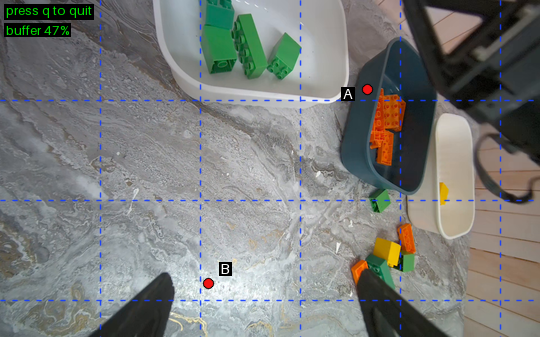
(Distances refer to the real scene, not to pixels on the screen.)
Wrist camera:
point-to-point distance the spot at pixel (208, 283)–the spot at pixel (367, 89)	379 millimetres.
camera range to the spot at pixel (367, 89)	326 millimetres.
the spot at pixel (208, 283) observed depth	250 millimetres.
